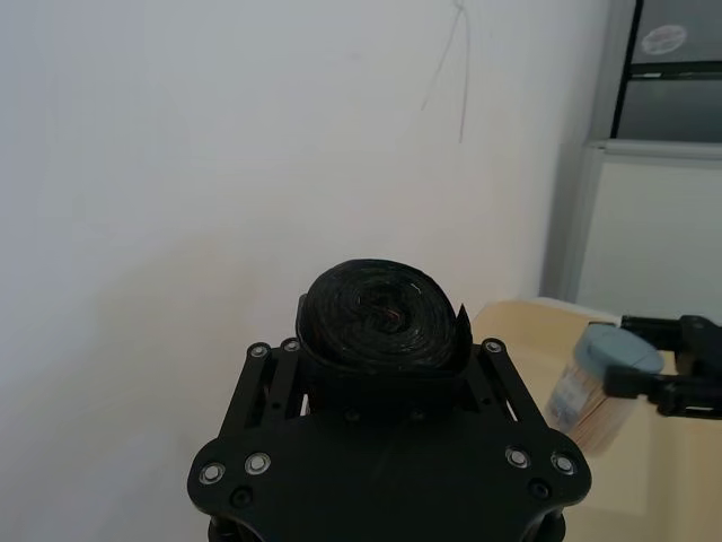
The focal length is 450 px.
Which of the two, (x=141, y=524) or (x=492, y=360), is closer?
(x=492, y=360)

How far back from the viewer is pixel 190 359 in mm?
205

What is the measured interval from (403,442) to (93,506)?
146mm

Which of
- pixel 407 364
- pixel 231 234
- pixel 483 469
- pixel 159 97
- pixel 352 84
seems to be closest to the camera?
pixel 483 469

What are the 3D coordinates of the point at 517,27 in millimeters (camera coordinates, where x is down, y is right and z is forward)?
(-254, 163, 457)

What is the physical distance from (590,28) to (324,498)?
888 millimetres

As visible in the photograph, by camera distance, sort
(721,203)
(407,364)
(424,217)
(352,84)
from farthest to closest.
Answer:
(721,203)
(424,217)
(352,84)
(407,364)

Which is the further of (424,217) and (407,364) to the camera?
(424,217)

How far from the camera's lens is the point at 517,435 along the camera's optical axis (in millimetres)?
109

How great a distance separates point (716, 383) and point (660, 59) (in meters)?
1.247

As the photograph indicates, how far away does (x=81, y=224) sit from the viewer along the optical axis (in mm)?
155

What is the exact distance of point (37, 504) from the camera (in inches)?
6.19

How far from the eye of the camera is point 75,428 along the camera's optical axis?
16.3 cm

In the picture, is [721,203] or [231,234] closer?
[231,234]

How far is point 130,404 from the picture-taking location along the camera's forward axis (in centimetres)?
18.1

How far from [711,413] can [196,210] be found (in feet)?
0.968

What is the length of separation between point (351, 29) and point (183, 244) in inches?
6.09

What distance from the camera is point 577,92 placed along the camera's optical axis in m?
0.760

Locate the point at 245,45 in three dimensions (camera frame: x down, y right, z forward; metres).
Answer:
(-0.100, -0.051, 0.195)

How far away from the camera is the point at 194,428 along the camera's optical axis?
21.3 centimetres

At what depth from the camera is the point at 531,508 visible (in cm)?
9.2

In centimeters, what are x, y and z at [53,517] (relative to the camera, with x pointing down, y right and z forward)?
(9.1, -11.4, 16.3)

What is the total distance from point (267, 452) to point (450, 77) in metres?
0.340
